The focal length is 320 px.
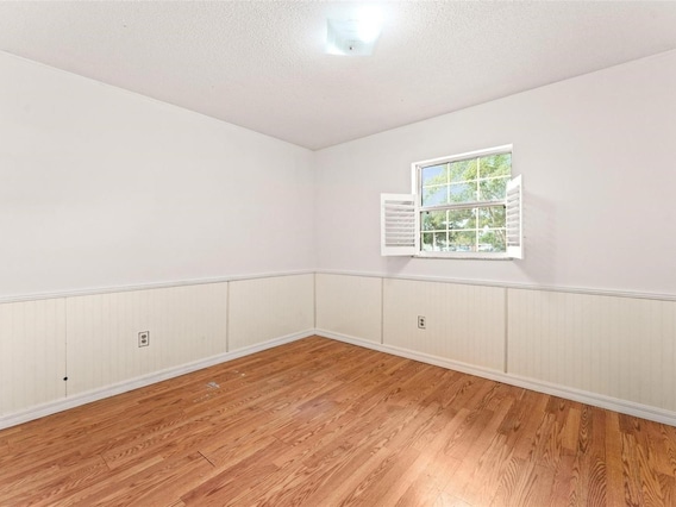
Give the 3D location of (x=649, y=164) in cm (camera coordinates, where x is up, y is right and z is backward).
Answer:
(62, 217, -221)

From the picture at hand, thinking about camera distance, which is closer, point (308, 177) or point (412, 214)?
point (412, 214)

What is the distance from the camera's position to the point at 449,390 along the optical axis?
2661mm

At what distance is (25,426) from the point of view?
2143mm

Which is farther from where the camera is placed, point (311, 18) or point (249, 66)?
point (249, 66)

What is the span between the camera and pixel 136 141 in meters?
2.74

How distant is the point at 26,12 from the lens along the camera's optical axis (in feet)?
5.93

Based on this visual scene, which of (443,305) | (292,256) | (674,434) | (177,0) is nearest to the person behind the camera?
(177,0)

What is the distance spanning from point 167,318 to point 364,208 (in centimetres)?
238

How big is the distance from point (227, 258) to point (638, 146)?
141 inches

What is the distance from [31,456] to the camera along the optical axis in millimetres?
1839

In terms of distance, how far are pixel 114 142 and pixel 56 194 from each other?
0.60 m

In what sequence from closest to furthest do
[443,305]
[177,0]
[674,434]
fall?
[177,0]
[674,434]
[443,305]

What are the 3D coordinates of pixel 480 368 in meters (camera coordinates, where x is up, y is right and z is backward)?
(-1.06, 1.31, -2.93)

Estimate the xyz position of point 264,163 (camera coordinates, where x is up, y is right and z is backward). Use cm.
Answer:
(106, -86, -377)

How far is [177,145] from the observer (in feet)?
9.84

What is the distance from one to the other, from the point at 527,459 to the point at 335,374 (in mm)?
1633

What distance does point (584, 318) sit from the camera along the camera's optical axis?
2442mm

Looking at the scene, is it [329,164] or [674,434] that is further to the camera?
[329,164]

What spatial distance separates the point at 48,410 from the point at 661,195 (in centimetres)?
453

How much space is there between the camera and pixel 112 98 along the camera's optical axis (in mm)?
2606

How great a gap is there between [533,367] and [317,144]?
3.37 meters

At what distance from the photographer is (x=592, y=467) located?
1725 mm
